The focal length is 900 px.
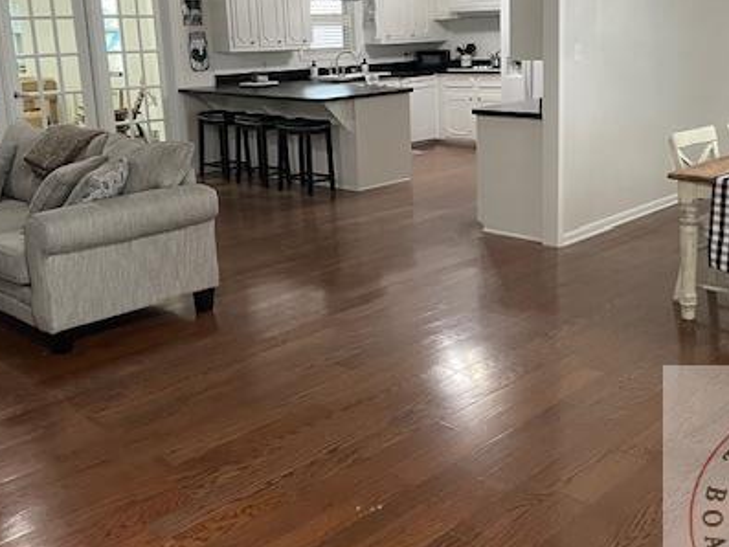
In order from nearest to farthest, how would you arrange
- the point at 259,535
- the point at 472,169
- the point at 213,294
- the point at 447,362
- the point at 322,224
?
the point at 259,535 < the point at 447,362 < the point at 213,294 < the point at 322,224 < the point at 472,169

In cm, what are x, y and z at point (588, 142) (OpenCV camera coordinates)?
(141, -83, 554)

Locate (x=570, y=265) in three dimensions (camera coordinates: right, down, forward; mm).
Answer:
(1188, -48, 5111)

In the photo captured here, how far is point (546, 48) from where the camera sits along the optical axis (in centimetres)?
518

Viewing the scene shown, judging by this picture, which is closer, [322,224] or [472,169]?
[322,224]

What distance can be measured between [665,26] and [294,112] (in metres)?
3.27

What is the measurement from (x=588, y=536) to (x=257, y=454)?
1.16 m

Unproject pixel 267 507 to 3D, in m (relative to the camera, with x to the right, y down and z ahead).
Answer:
(-0.29, 0.71, 2.78)

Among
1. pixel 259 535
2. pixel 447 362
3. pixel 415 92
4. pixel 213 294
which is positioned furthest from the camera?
pixel 415 92

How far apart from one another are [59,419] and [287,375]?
886mm

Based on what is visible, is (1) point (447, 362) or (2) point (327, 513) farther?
(1) point (447, 362)

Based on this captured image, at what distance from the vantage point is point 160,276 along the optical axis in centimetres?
435

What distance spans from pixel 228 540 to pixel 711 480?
4.84 ft

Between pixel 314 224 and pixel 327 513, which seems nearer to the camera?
pixel 327 513

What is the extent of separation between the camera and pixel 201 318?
4.53 meters

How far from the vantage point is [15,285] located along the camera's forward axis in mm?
4151

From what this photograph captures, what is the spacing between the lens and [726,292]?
4.21 meters

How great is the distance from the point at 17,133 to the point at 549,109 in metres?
3.21

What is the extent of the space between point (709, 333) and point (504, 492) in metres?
1.69

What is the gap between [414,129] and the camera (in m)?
9.88

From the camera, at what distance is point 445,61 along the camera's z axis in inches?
405

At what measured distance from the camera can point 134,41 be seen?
8.04 m

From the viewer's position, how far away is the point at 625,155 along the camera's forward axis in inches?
232
